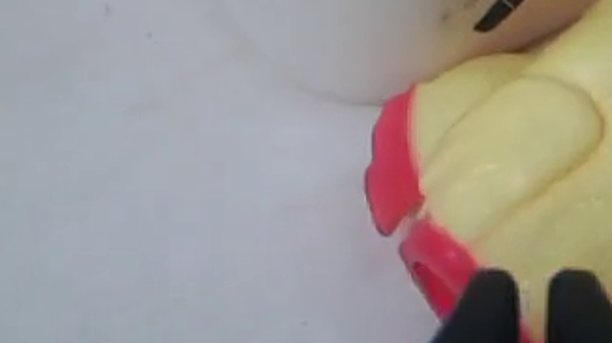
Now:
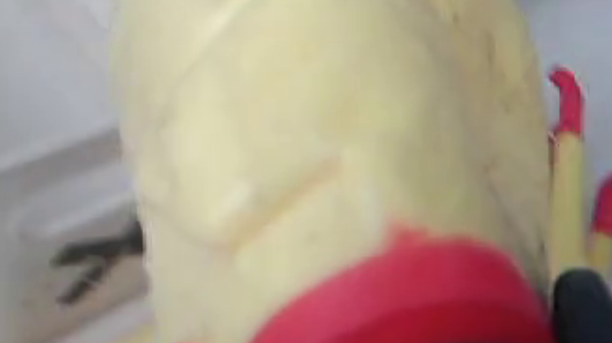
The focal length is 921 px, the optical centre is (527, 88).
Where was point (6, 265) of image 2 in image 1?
out of view
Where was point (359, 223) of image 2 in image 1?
moved
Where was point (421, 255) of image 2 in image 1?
moved
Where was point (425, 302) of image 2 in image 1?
moved
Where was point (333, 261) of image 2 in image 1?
moved
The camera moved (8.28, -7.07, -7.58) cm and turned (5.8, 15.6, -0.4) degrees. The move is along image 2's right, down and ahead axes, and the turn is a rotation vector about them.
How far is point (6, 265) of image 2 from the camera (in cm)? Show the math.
Same point in image 1: out of view, so can't triangulate
Depth ≈ 30.6 cm
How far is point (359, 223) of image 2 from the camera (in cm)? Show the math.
Same point in image 1: it moved, so can't triangulate
Depth ≈ 9.8 cm
